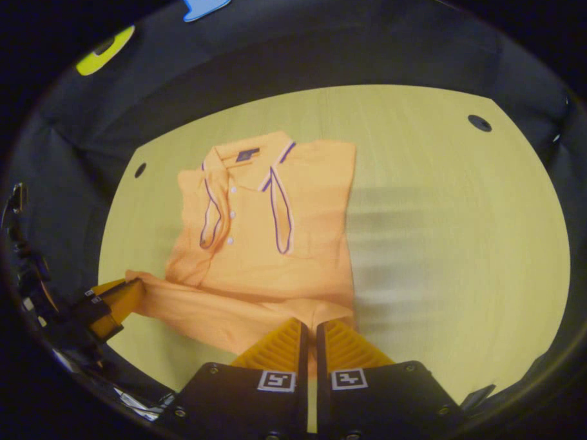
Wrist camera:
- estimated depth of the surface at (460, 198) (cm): 21
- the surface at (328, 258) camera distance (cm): 23
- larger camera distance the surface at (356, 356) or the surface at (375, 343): surface at (375, 343)
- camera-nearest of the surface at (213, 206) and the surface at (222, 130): surface at (213, 206)
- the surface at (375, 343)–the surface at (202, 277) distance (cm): 25
